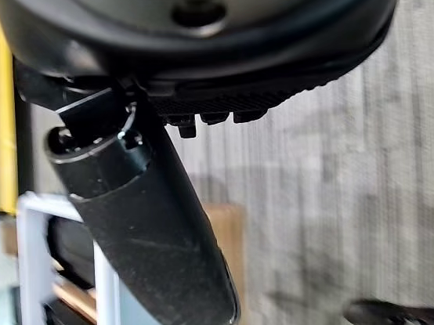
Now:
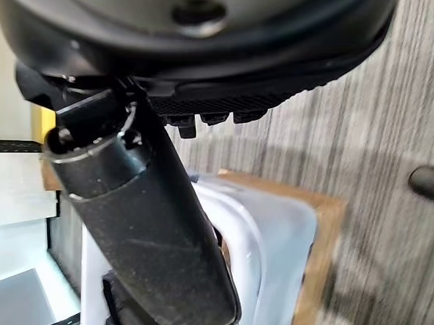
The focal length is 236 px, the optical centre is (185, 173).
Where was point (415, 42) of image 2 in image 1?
hidden
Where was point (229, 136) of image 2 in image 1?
hidden
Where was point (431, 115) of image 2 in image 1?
[278, 140]
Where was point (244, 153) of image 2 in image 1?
hidden
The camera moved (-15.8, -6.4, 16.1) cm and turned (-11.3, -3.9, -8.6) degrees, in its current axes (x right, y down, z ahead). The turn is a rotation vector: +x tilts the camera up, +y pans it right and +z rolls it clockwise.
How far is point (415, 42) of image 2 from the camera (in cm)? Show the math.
Same point in image 1: hidden, so can't triangulate
Estimated depth: about 46.9 cm
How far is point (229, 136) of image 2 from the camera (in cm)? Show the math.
Same point in image 1: hidden, so can't triangulate
Estimated depth: about 82.0 cm
